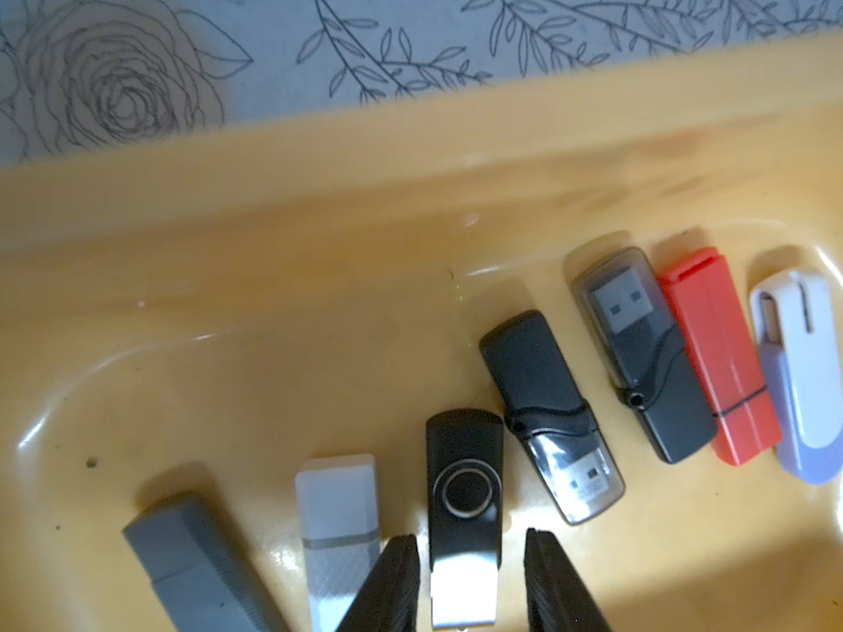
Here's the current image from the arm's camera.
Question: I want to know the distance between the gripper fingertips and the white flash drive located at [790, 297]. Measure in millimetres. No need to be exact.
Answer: 103 millimetres

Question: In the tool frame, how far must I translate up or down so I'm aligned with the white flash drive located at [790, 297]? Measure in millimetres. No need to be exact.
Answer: 49 millimetres up

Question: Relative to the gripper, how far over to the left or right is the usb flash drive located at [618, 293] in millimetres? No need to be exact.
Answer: 38 millimetres right

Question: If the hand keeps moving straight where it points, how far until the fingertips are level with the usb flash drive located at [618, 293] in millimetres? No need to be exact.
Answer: 25 millimetres

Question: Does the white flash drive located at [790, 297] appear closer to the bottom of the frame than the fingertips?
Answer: no

